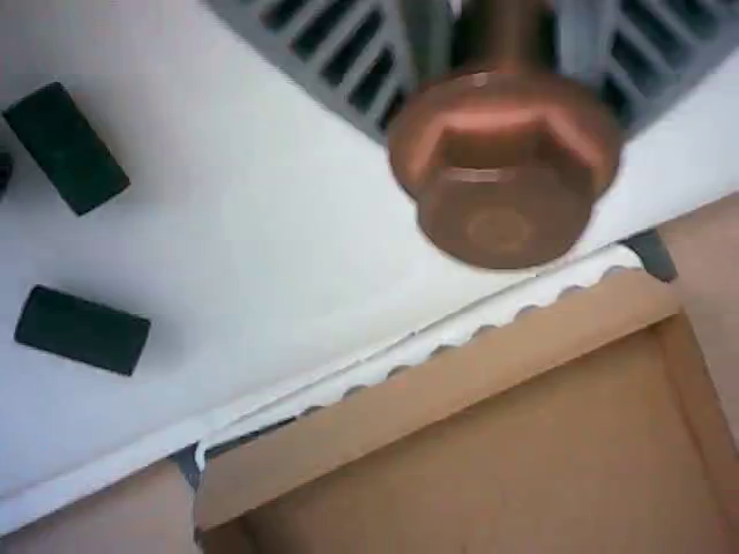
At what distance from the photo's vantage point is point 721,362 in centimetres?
30.6

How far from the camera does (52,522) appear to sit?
12.01 inches

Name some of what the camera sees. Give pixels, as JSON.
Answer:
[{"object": "held bolt", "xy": [502, 162]}]

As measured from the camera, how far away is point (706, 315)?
0.308 metres
